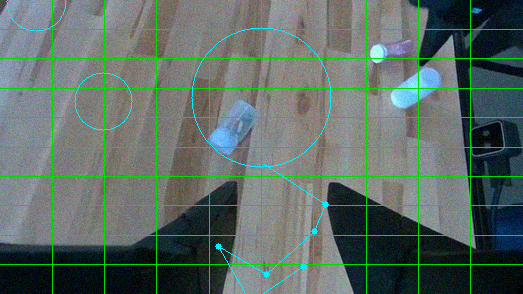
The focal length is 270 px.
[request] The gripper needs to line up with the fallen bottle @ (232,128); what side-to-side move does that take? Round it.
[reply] 2 inches to the left
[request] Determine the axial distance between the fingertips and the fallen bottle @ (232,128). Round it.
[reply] about 8 inches
